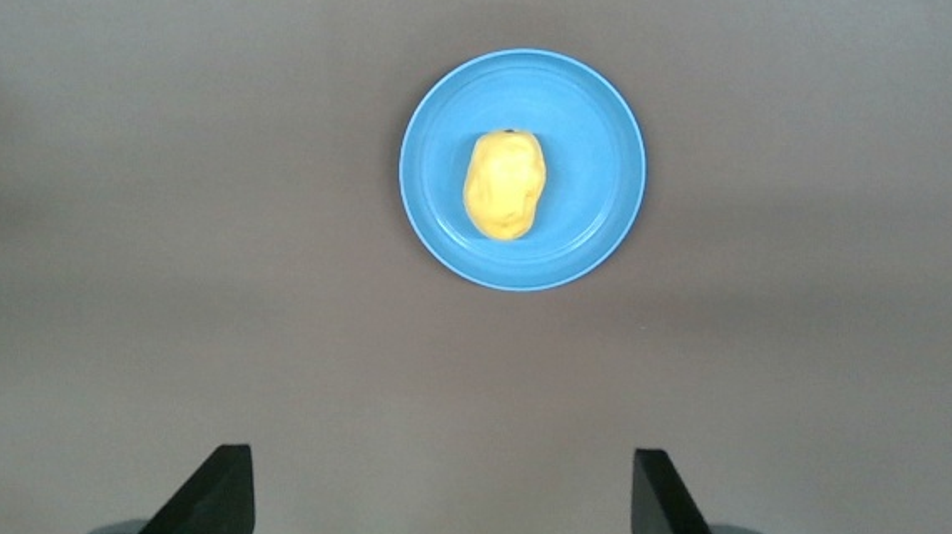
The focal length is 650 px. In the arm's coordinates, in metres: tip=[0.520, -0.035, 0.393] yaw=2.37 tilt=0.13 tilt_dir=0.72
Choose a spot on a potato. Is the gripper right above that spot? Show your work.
Potato: at (505, 184)
Spot straight below the gripper: (478, 191)
Offset right in the picture ≈ 0.021 m
Offset up in the picture ≈ 0.007 m
Picture right, in the arm's axes = (cos(yaw), sin(yaw)) = (cos(2.37), sin(2.37)) = (-0.717, 0.697)
Picture up, in the arm's axes = (-sin(yaw), cos(yaw)) = (-0.697, -0.717)
Move = offset right × picture right + offset up × picture up = 0.021 × (-0.717, 0.697) + 0.007 × (-0.697, -0.717) = (-0.020, 0.010) m
Target = tip + move = (0.520, -0.035) + (-0.020, 0.010) = (0.500, -0.025) m
Length of the move = √((-0.020)² + 0.010²) = 0.022 m
Lined up (within 0.02 m)? 0.022 ≥ 0.02, so no
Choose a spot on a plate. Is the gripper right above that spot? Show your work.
Plate: at (597, 184)
Spot straight below the gripper: (478, 191)
Offset right in the picture ≈ 0.099 m
Offset up in the picture ≈ -0.001 m
Picture right, in the arm's axes = (cos(yaw), sin(yaw)) = (cos(2.37), sin(2.37)) = (-0.717, 0.697)
Picture up, in the arm's axes = (-sin(yaw), cos(yaw)) = (-0.697, -0.717)
Move = offset right × picture right + offset up × picture up = 0.099 × (-0.717, 0.697) + (-0.001) × (-0.697, -0.717) = (-0.070, 0.070) m
Target = tip + move = (0.520, -0.035) + (-0.070, 0.070) = (0.450, 0.035) m
Length of the move = √((-0.070)² + 0.070²) = 0.099 m
Lined up (within 0.02 m)? 0.099 ≥ 0.02, so no
